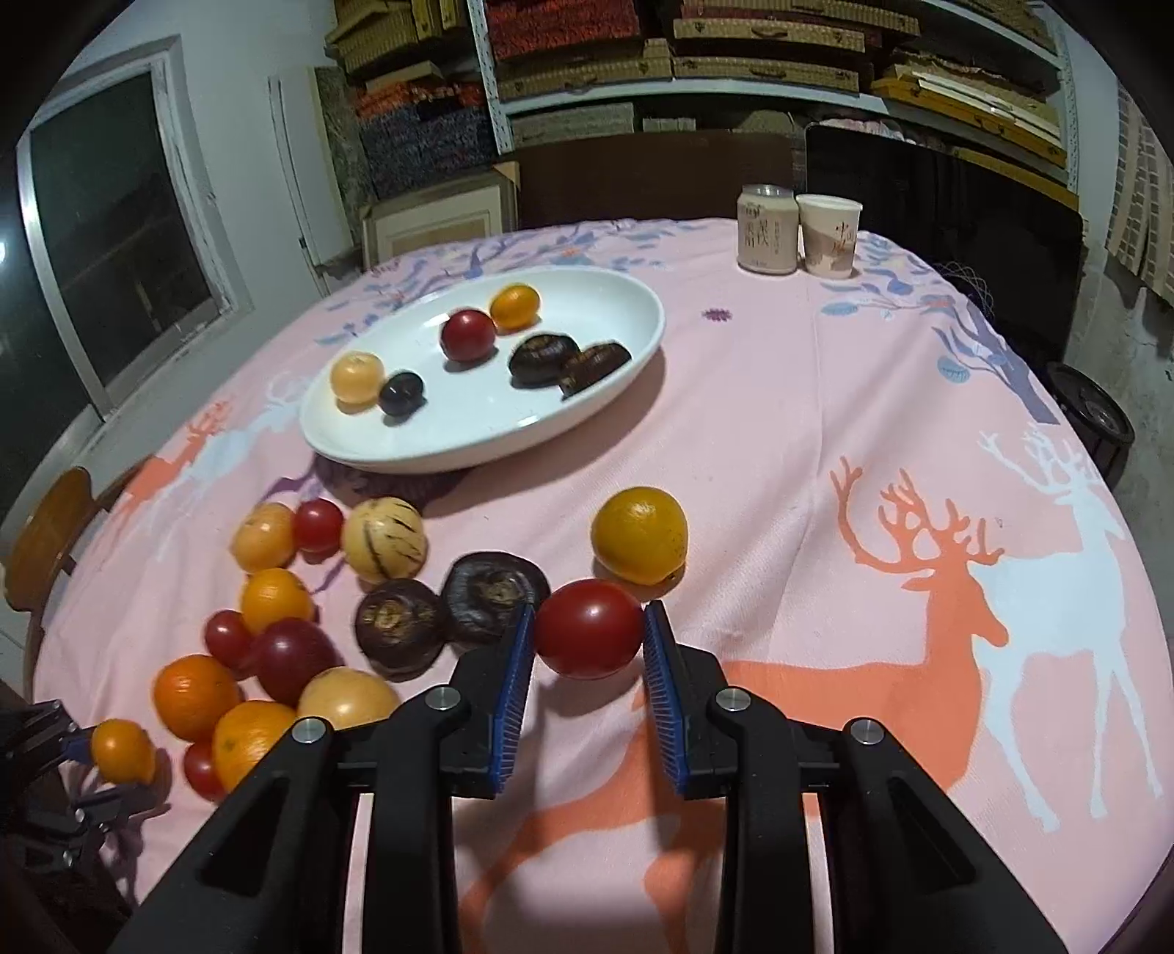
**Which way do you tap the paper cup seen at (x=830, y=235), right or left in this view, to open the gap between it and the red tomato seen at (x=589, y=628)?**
Right

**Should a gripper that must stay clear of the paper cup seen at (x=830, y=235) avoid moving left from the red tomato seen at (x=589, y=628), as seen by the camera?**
No

